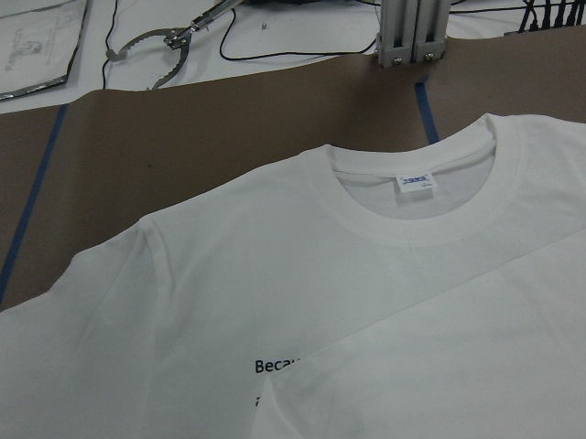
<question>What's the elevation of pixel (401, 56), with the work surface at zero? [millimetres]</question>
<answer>16 mm</answer>
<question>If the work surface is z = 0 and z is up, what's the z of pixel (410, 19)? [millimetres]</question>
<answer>55 mm</answer>
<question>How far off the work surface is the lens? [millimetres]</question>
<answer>311 mm</answer>
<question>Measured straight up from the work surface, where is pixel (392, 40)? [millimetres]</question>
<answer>35 mm</answer>
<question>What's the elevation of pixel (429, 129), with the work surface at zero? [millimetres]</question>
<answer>0 mm</answer>
